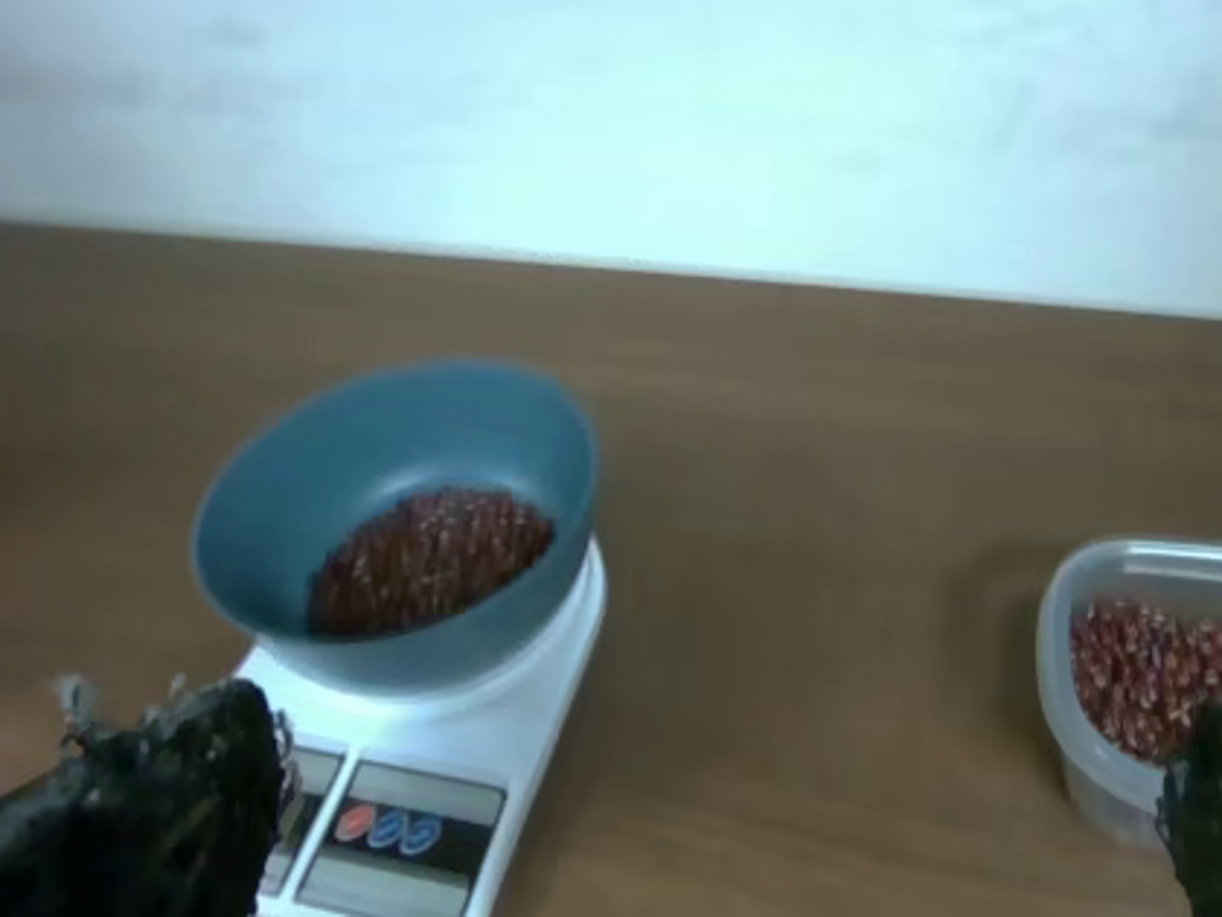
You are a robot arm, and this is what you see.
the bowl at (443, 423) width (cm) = 16.6
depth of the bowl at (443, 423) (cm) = 47.3
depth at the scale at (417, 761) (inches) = 15.3
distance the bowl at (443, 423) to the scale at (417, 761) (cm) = 16.2
